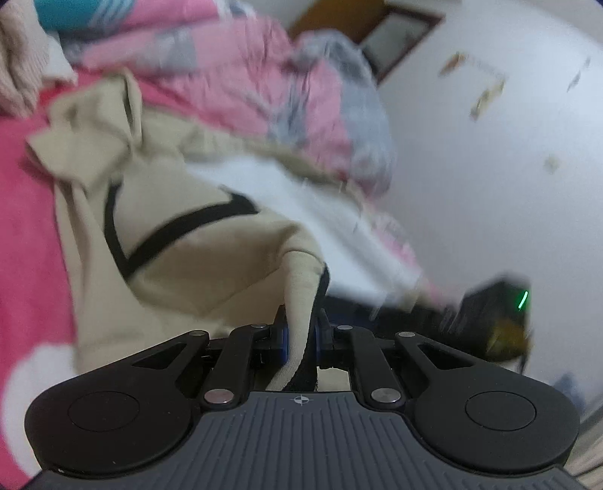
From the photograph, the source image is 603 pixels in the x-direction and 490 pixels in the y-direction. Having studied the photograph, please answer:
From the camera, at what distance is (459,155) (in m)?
1.454

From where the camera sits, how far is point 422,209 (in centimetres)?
160.3

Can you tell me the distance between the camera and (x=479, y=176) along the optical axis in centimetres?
135.7

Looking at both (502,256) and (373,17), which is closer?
(502,256)

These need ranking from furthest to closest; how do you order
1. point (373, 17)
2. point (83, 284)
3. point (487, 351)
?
point (373, 17), point (487, 351), point (83, 284)

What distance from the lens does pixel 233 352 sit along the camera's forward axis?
79 millimetres

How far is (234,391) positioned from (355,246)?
0.449 meters

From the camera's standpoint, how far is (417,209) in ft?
5.334

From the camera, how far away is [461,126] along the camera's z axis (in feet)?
4.744

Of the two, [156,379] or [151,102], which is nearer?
[156,379]

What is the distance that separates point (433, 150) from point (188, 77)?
1.549 m

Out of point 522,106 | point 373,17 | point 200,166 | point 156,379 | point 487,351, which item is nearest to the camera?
point 156,379

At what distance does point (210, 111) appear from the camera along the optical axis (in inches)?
20.84

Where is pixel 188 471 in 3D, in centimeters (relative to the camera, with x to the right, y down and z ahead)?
(-2.0, 4.0, 3.6)

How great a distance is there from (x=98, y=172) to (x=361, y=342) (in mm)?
239

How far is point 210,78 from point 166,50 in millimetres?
134

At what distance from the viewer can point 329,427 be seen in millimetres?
50

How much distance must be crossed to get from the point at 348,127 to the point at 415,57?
66.26 inches

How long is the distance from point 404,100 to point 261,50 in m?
1.491

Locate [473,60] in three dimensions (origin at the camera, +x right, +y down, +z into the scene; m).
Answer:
(1.205, -1.320, 1.367)

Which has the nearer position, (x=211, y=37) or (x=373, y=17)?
(x=211, y=37)

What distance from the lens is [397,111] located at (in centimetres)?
180.0

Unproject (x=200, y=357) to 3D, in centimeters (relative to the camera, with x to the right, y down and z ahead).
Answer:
(-3.2, 3.4, 8.0)
